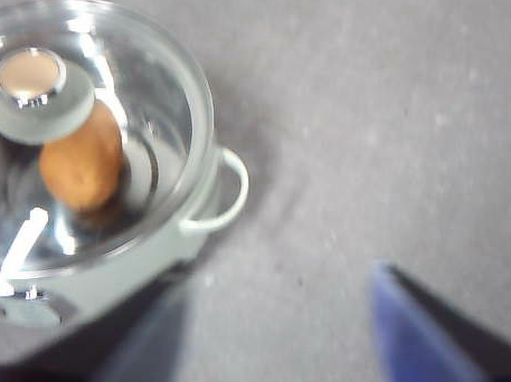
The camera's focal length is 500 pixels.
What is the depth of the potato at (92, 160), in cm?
39.8
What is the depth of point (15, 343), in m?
0.43
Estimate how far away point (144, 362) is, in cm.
9.5
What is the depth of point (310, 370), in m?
0.45
